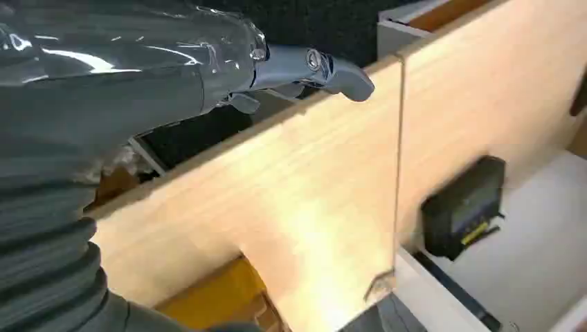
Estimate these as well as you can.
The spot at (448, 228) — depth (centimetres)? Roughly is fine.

Its depth is about 60 cm.

